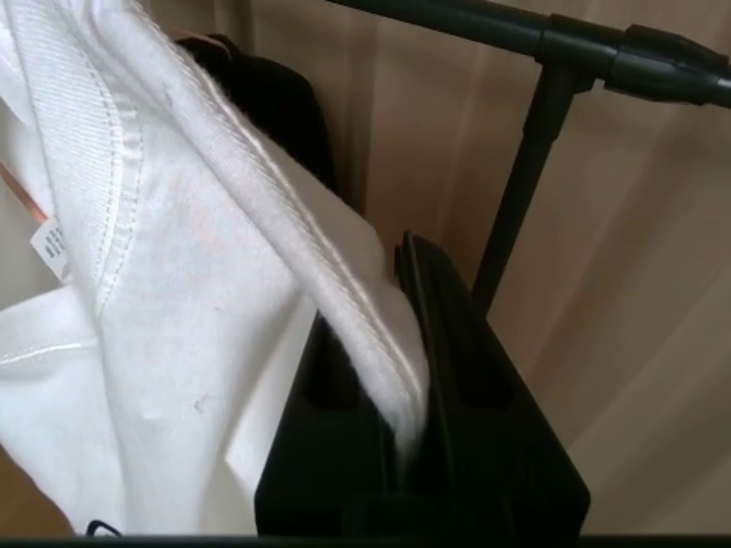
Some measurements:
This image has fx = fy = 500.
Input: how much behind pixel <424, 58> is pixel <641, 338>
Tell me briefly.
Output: From the viewpoint, pixel <641, 338> is farther than pixel <424, 58> by approximately 10 centimetres.
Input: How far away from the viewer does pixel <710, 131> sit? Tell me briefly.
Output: Seen from the camera, pixel <710, 131> lies at a depth of 47 centimetres.
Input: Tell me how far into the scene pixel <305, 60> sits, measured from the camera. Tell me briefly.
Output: Pixel <305, 60> sits 63 centimetres from the camera.
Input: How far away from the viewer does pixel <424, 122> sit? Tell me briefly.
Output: Pixel <424, 122> is at a depth of 61 centimetres.
